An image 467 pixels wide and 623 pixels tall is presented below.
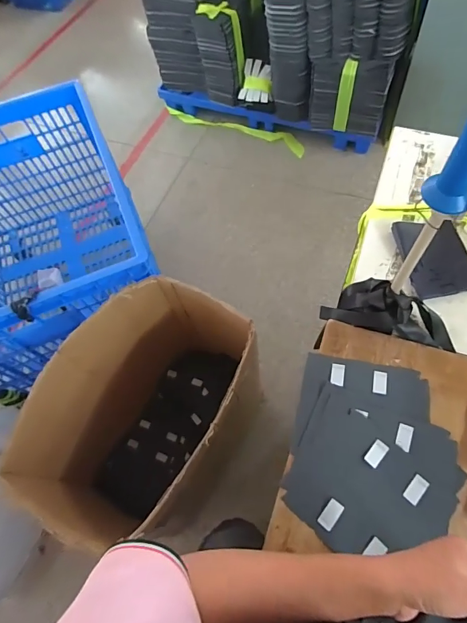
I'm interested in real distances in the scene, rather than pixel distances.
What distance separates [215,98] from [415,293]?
81.25 inches

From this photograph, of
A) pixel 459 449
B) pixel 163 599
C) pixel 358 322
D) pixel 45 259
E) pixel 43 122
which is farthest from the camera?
pixel 45 259

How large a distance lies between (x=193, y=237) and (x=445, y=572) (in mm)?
1773

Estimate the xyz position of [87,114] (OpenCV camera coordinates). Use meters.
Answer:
(-0.513, -0.703, 1.372)

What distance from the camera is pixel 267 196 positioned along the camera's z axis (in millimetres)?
2077

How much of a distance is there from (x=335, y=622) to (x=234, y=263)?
1606 mm

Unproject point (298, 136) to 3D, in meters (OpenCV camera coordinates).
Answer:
(0.391, -1.046, 2.201)

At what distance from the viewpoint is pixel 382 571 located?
31.6 cm

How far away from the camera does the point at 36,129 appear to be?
1496mm

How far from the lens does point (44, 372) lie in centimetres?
91.0

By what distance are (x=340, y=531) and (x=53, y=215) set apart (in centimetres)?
185.6

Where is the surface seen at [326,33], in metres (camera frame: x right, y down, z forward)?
(0.417, -1.233, 1.611)

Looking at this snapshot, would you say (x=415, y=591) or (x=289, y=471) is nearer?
(x=415, y=591)

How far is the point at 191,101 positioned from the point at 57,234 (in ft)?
3.929

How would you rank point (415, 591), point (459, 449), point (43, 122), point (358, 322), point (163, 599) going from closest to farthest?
point (163, 599) < point (415, 591) < point (459, 449) < point (358, 322) < point (43, 122)

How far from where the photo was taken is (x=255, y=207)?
80.60 inches

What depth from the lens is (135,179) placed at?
214.2 centimetres

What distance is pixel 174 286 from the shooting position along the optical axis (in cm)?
99.5

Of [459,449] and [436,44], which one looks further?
[436,44]

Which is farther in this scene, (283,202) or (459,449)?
(283,202)

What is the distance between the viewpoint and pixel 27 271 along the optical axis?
180.9cm

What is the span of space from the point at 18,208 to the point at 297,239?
4.337 feet

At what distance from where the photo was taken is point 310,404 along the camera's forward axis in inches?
23.75
